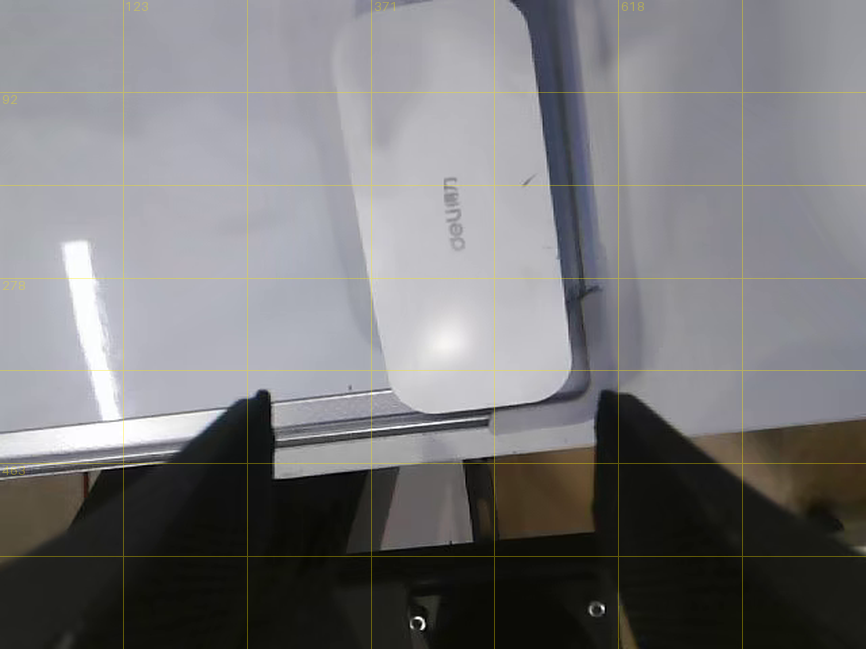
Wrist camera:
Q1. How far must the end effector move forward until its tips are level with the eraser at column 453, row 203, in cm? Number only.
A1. 10.0

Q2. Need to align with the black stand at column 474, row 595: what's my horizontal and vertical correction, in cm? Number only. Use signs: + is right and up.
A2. [1.9, -14.8]

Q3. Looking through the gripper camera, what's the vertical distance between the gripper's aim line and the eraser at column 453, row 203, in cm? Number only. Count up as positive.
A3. 1.5

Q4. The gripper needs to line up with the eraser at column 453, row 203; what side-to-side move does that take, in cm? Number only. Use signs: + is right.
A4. 0.9

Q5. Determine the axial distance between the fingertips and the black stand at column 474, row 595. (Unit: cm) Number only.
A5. 9.6

